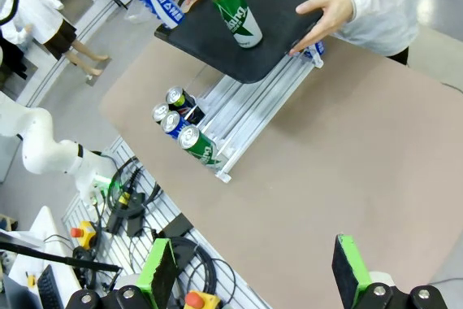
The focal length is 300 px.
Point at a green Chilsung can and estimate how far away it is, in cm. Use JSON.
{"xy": [236, 14], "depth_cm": 48.5}
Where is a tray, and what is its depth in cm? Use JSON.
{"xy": [276, 29], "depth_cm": 55.2}
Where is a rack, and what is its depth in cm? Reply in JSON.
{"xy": [236, 122], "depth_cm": 72.5}
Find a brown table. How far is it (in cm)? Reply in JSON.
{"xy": [365, 152], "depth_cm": 57.8}
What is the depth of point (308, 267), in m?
0.53
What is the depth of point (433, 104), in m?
0.56
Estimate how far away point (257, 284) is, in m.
0.55
